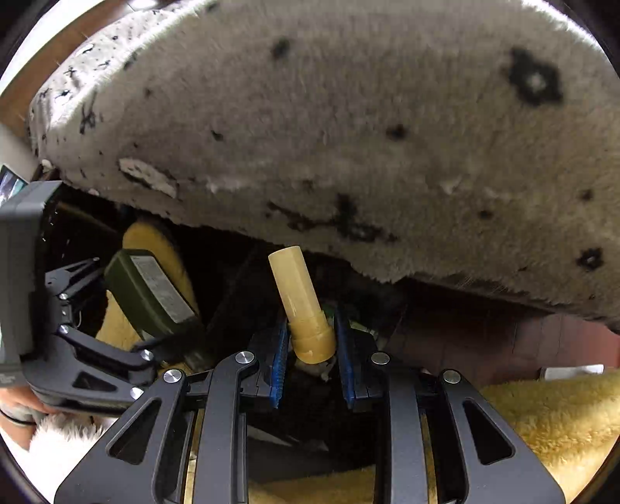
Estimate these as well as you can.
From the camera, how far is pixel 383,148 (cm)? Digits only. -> 9.4
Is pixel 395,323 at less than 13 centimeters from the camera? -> No
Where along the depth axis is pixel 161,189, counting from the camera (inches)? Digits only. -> 8.0
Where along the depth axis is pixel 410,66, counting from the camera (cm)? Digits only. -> 5.9
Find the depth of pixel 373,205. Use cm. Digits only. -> 13.0
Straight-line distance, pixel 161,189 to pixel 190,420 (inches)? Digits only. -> 8.8
